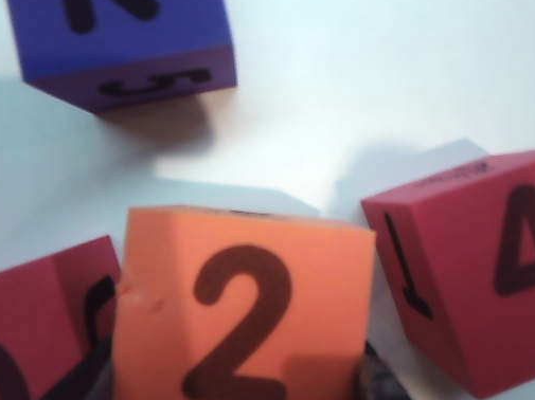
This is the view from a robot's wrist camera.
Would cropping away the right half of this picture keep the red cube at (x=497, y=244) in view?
No
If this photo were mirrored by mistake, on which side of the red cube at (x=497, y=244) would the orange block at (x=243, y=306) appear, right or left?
Right
